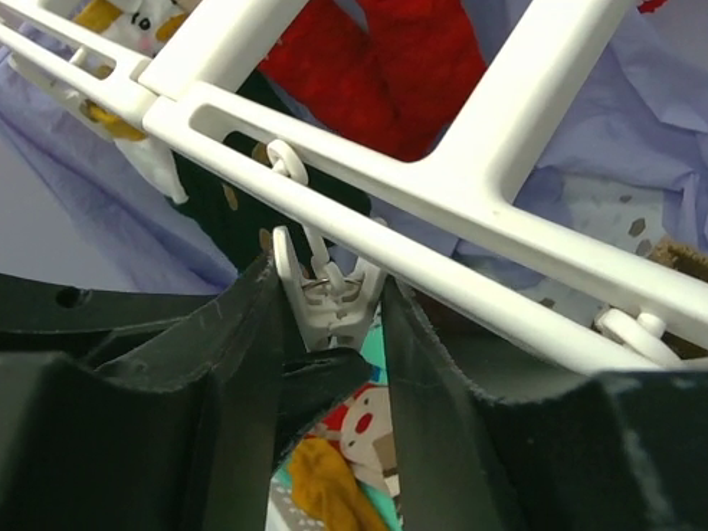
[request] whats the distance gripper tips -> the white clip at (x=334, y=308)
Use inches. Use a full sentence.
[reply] Distance from the claw tips to the white clip at (x=334, y=308) is estimated at 0.5 inches.
